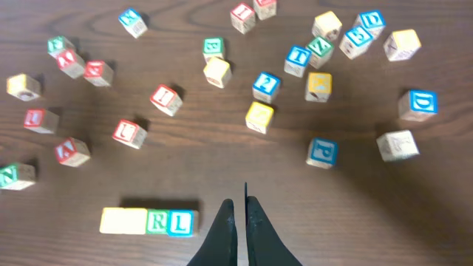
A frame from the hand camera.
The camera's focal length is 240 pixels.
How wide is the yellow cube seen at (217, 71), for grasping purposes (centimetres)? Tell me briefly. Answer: The real width of the yellow cube seen at (217, 71) is roughly 4.2 cm.
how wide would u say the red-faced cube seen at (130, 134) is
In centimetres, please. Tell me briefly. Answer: To fit around the red-faced cube seen at (130, 134), the fingers should spread 4.2 cm.
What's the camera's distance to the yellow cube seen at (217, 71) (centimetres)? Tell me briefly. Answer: The yellow cube seen at (217, 71) lies at roughly 36.1 cm from the camera.
